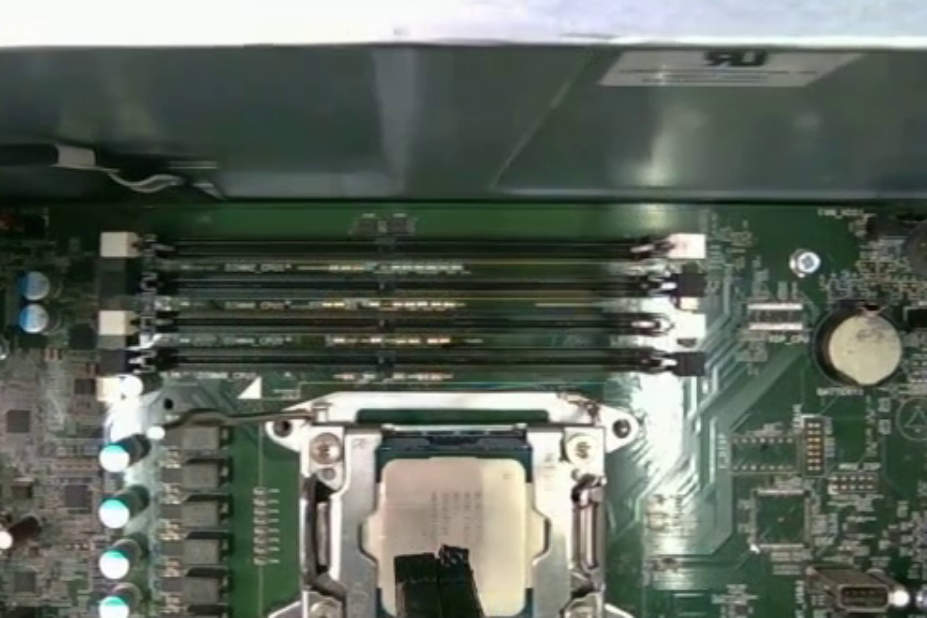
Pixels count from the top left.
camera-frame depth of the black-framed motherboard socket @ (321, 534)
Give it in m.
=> 0.202 m
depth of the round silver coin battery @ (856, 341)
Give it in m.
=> 0.202 m
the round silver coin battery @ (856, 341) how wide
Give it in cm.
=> 2.1 cm
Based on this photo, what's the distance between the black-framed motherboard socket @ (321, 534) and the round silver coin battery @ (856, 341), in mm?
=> 156 mm
